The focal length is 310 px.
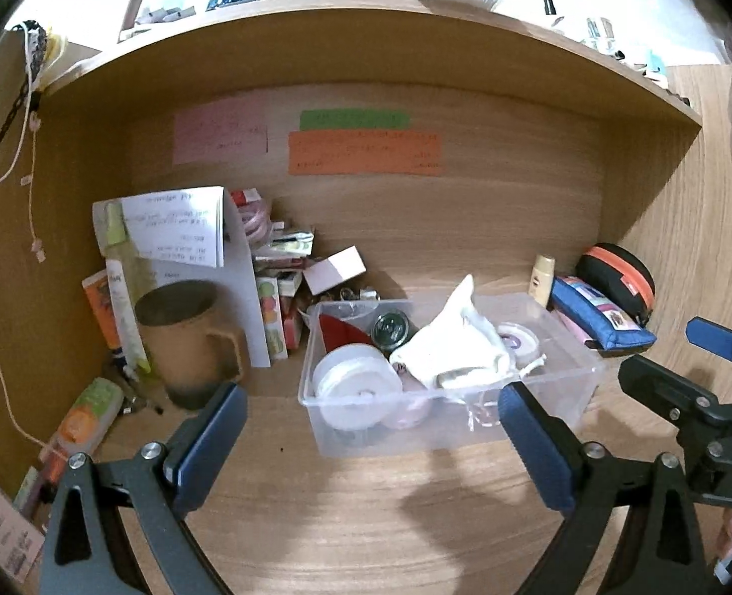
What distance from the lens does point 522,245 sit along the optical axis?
446 millimetres

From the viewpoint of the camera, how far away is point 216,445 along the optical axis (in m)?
0.08

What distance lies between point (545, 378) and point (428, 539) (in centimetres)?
15.0

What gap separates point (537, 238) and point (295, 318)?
1.282 ft

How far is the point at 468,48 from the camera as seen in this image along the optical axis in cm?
21.8

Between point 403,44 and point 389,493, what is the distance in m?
0.40

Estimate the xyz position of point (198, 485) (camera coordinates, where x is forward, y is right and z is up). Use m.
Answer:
(0.064, -0.046, -0.051)

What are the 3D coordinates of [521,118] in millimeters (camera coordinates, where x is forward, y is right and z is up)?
(363, 232, 269)

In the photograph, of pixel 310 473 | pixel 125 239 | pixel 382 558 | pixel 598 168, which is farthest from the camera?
pixel 598 168

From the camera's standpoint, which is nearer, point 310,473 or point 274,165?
point 310,473

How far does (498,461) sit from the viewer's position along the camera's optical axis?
22.0cm

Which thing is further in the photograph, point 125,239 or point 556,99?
point 556,99

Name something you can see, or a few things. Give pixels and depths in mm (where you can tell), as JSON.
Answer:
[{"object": "glass jar", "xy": [391, 327]}, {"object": "clear plastic bin", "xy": [564, 379]}, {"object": "white cloth pouch", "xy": [454, 344], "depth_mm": 220}, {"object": "brown mug", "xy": [191, 339], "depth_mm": 246}]

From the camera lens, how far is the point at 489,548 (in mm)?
148

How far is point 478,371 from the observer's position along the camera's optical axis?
21.4 cm

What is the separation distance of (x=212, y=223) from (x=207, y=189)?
31 millimetres

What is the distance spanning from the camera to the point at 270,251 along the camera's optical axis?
12.56 inches

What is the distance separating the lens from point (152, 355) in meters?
0.25
